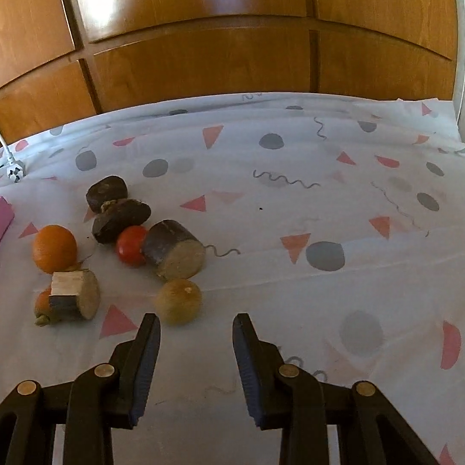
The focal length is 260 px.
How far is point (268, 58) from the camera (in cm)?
33.7
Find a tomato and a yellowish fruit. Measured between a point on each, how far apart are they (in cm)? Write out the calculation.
Tomato: at (131, 244), depth: about 18.2 cm
Yellowish fruit: at (179, 300), depth: about 14.6 cm
Gap in the image plane: about 4.8 cm
Depth gap = 18.2 - 14.6 = 3.6 cm
Total distance = sqrt(gap in the image plane^2 + depth gap^2) = sqrt(4.8^2 + 3.6^2) = 6.0 cm
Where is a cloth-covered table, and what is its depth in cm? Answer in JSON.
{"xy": [329, 174], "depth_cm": 23.9}
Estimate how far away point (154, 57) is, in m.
0.34
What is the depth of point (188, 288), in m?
0.15
